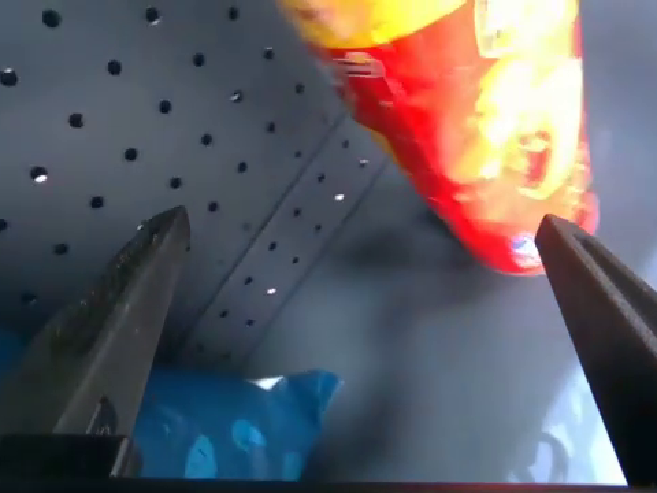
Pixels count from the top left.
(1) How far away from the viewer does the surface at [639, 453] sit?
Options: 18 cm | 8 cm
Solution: 8 cm
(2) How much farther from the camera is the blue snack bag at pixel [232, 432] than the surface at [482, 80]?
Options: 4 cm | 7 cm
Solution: 7 cm
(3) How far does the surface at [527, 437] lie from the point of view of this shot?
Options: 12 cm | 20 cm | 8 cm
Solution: 20 cm
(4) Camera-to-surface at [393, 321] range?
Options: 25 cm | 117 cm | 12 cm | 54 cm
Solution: 25 cm
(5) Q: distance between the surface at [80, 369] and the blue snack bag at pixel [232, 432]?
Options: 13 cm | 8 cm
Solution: 13 cm
